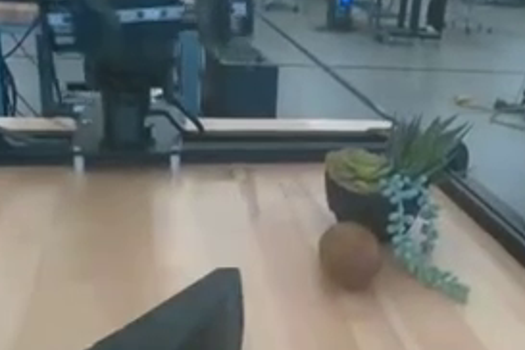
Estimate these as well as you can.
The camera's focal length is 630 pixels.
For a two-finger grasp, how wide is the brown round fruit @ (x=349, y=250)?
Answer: 5.2 centimetres
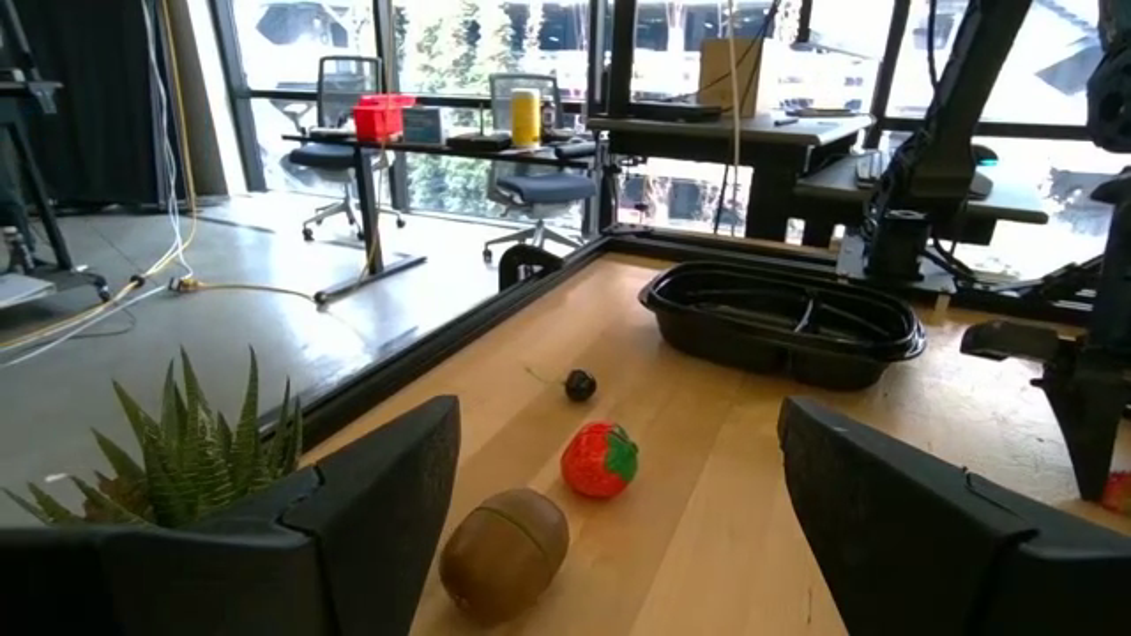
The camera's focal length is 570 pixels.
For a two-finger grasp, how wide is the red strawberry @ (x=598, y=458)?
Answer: 4.5 centimetres
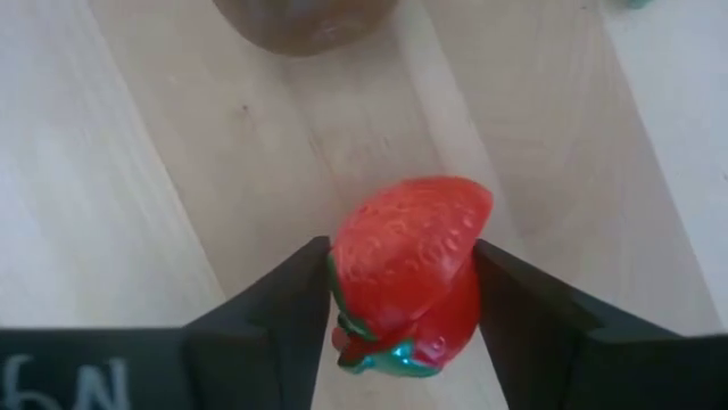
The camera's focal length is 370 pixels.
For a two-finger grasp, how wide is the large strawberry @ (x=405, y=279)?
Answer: 3.6 centimetres
